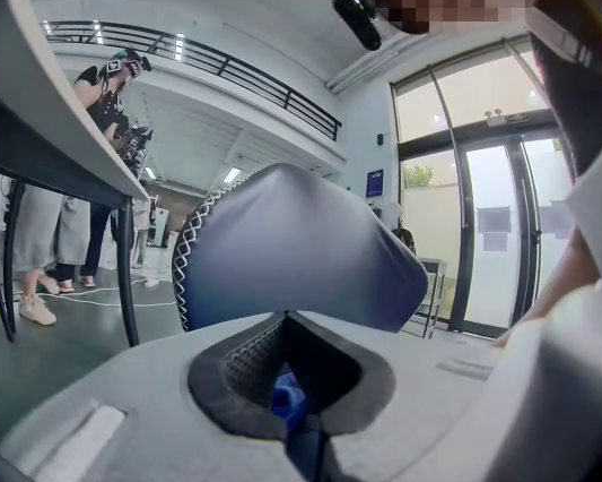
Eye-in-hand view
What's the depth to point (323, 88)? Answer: approximately 3343 mm
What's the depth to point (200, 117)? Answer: approximately 2317 mm
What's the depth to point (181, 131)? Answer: approximately 2693 mm
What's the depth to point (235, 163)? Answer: approximately 4043 mm
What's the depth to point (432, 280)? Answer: approximately 2192 mm
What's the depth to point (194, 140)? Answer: approximately 3040 mm
